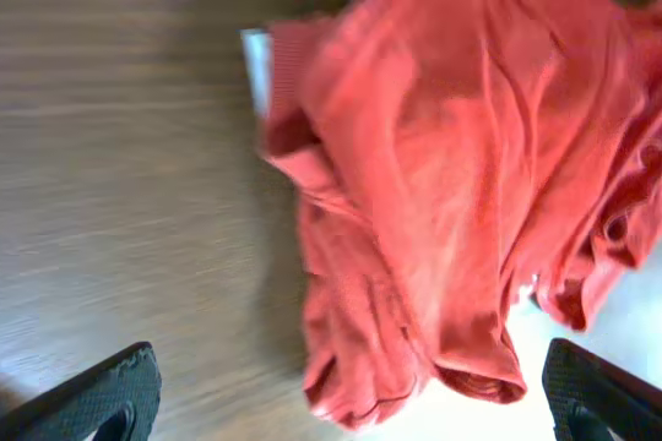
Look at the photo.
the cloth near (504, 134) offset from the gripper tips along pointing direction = 5 inches
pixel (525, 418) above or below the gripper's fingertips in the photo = below
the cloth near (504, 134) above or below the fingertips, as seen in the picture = above
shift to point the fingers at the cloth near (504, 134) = right 3 inches; up 1 inch
